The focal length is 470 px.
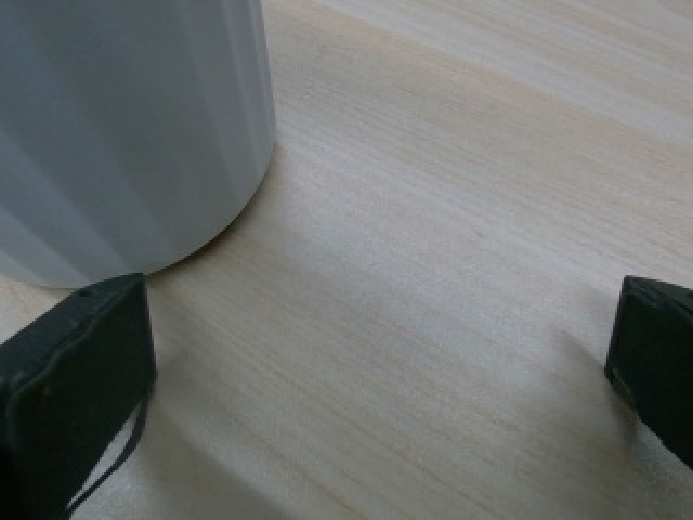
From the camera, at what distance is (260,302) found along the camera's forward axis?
0.104m

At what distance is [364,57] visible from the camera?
0.139 m

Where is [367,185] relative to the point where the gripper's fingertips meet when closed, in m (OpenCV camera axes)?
(-0.001, -0.025, 0.006)

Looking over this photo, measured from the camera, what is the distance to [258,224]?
11.3 cm

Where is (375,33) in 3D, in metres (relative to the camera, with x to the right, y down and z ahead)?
(0.009, -0.069, 0.144)

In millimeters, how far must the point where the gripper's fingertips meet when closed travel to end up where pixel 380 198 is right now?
22

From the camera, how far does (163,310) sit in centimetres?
10.2

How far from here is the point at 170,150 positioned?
3.03 inches

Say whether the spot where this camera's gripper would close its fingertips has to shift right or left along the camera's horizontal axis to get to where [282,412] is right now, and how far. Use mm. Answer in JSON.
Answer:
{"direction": "left", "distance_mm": 19}

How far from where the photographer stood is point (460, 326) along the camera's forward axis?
4.02 inches

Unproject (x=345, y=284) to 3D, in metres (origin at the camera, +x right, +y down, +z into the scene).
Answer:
(0.000, 0.006, 0.106)

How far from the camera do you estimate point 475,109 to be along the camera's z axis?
0.428ft

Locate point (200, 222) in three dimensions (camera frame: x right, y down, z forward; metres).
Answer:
(-0.030, -0.008, 0.097)

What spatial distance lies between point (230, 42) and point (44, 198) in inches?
1.51

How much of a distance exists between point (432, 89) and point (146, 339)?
101 millimetres

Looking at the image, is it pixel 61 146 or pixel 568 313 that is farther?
pixel 568 313

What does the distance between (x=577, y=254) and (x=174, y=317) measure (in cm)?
9.3

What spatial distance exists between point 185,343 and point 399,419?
47mm

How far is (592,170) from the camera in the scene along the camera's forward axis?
0.122m

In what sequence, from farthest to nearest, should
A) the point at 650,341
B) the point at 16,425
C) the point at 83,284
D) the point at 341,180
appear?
the point at 341,180, the point at 83,284, the point at 650,341, the point at 16,425

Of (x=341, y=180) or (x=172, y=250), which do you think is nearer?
(x=172, y=250)

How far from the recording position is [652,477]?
89 mm

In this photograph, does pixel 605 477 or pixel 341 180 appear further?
pixel 341 180

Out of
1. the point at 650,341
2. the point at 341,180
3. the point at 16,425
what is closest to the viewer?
the point at 16,425

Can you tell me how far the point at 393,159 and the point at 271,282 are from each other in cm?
4.5

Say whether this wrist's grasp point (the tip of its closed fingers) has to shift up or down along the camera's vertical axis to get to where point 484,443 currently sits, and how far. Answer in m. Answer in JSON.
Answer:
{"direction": "down", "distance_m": 0.029}

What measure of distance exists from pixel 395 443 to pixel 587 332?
1.90 inches
